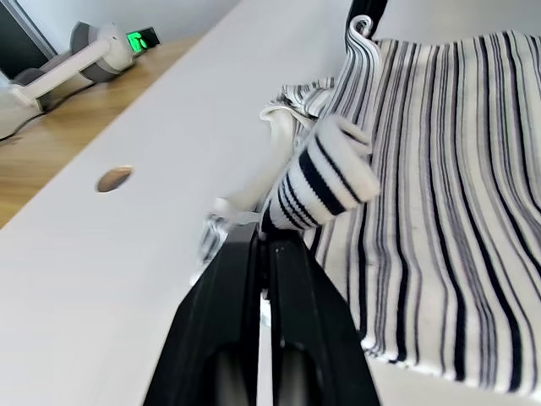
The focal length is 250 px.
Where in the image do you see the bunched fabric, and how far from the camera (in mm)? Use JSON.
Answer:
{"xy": [325, 179], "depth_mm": 68}

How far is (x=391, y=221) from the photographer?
0.519 feet

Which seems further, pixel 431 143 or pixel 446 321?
pixel 431 143

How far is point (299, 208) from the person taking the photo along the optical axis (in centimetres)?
7.5

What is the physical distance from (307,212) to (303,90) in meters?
0.227

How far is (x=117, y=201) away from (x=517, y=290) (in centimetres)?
31.5

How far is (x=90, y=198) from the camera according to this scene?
0.927ft

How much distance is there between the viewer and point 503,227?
0.471ft

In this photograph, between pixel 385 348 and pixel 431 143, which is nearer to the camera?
pixel 385 348

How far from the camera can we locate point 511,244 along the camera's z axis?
5.41 inches

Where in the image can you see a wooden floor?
(50, 144)

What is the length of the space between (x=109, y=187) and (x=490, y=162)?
350 mm

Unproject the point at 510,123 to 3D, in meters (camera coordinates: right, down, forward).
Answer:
(0.172, -0.068, 0.183)

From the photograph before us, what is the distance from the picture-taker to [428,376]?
0.113 metres

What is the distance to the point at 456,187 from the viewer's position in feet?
0.541

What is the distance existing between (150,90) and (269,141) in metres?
0.344

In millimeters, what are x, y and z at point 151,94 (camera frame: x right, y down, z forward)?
(-213, -218, 454)

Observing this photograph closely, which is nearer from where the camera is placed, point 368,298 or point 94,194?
point 368,298

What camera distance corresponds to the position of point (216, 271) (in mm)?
65
